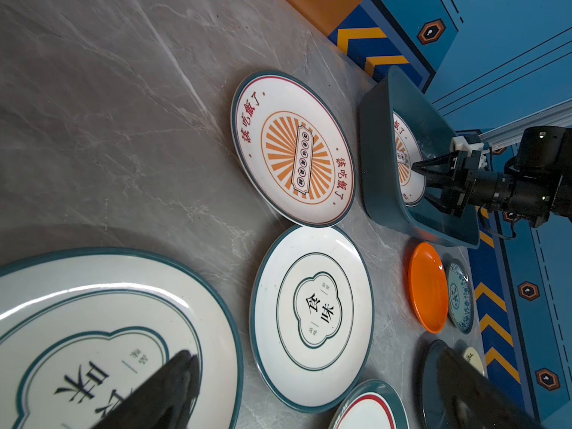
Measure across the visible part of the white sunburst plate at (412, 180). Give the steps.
Real span ≈ 15.4 cm
Edge pixels: (405, 123), (414, 205)
Apparent span = √((414 − 405)² + (205 − 123)²) = 82 px
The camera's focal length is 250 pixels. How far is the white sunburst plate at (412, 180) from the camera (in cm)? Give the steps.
Distance from the camera = focal length × real span / apparent span = 250 × 15.4 / 82 = 47.0 cm
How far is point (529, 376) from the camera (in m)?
0.646
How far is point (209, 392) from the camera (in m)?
0.192
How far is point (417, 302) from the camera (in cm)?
44.3
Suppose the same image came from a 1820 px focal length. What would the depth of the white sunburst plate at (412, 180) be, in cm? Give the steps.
Distance from the camera = focal length × real span / apparent span = 1820 × 15.4 / 82 = 341.8 cm
